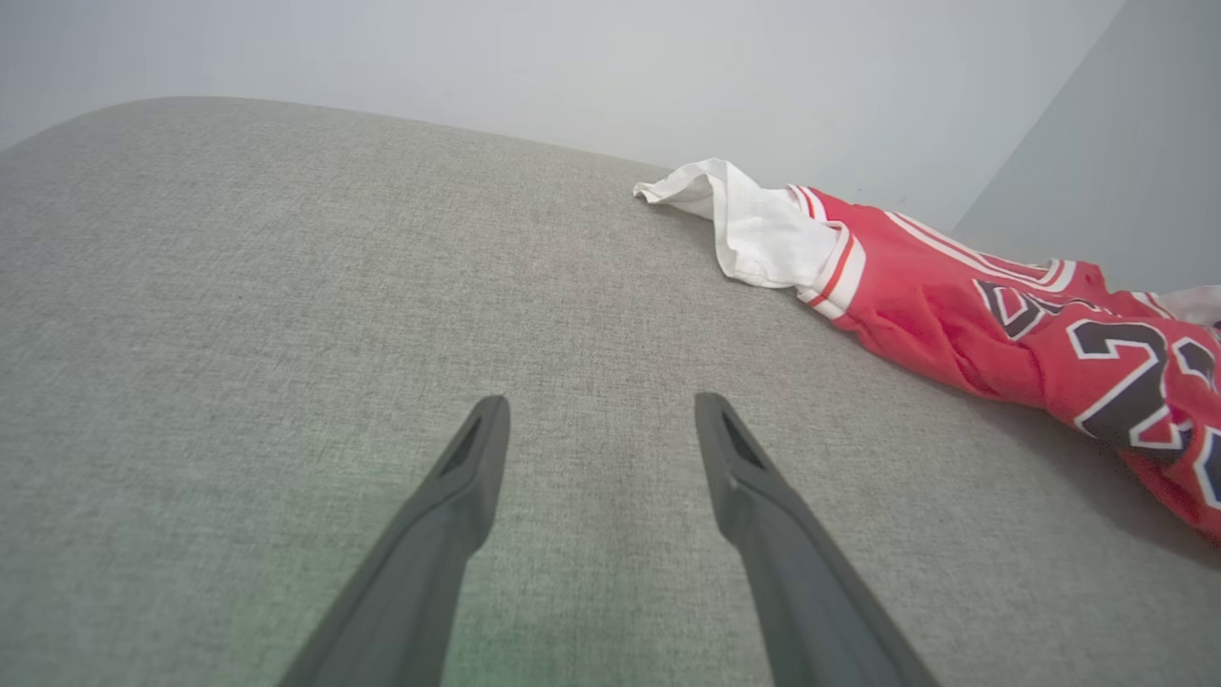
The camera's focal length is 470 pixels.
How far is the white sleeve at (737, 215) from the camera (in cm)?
25.5
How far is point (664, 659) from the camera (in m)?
0.124
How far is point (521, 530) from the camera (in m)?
0.138
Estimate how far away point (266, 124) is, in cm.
29.1
